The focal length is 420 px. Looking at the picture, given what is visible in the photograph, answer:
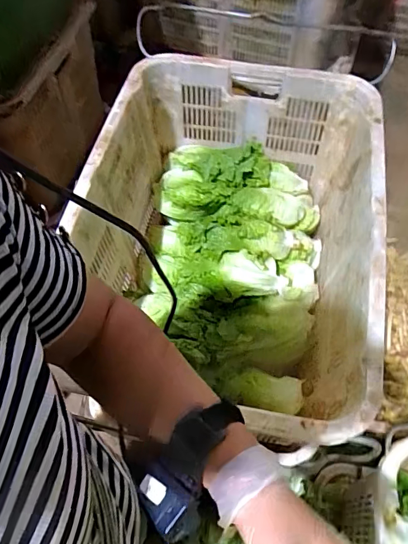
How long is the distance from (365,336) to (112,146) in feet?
1.718

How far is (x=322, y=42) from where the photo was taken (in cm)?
133.9

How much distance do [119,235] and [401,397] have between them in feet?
2.703

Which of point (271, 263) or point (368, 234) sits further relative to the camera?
point (271, 263)

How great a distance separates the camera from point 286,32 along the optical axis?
4.146 ft

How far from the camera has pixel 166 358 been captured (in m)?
0.367

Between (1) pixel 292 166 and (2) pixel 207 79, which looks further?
(1) pixel 292 166

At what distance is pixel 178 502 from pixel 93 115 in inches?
37.44

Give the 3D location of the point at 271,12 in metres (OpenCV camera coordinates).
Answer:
(0.195, -0.747, 1.245)

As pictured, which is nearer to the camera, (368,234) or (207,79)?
(368,234)

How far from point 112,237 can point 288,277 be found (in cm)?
35.9

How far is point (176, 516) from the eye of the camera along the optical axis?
298 mm

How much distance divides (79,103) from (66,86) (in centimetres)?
10.3

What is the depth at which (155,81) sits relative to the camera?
33.87 inches

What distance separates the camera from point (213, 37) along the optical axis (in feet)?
4.234

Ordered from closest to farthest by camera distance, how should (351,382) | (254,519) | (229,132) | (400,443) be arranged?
(254,519) < (351,382) < (400,443) < (229,132)

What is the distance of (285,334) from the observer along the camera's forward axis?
0.821 meters

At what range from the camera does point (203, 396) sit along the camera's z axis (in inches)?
13.75

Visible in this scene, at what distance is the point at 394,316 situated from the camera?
47.22 inches

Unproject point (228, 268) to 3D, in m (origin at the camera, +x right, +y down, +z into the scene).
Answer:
(0.049, -0.006, 0.838)

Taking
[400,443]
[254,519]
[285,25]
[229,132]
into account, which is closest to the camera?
[254,519]

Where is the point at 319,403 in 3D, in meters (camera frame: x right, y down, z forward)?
(0.192, 0.218, 0.687)

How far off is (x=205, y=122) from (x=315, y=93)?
24.0 centimetres
